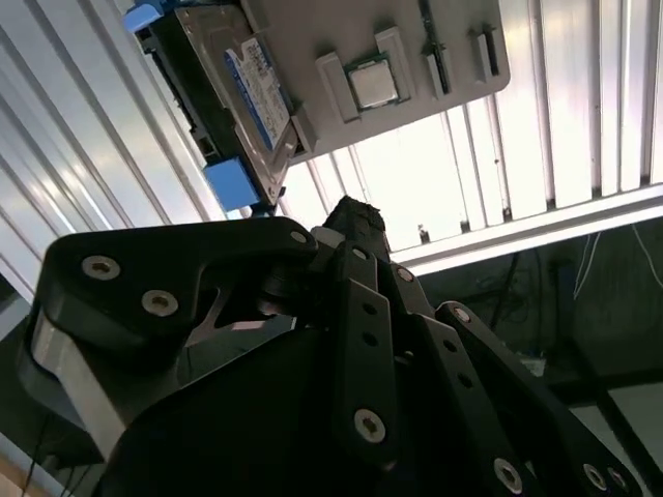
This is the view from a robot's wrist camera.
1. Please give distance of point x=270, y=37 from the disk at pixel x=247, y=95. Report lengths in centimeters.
11.0 cm
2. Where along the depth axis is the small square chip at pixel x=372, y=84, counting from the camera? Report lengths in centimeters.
31.7 cm
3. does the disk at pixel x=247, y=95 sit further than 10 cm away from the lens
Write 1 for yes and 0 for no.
1
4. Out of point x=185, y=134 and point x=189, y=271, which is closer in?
point x=189, y=271
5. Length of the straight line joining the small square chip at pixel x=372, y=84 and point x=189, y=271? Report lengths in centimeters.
27.3 cm
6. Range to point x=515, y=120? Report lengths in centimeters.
34.2 cm
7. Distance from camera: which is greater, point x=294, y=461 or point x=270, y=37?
point x=270, y=37
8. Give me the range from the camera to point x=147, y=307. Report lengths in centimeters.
7.3 cm
